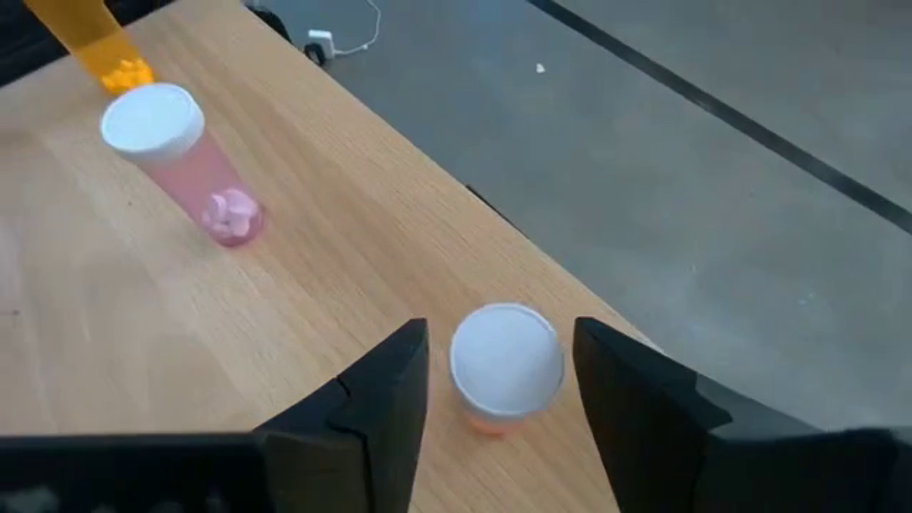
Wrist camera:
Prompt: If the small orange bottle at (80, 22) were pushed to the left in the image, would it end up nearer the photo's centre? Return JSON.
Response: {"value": "no"}

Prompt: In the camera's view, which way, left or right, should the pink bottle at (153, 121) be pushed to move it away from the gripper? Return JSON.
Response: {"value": "left"}

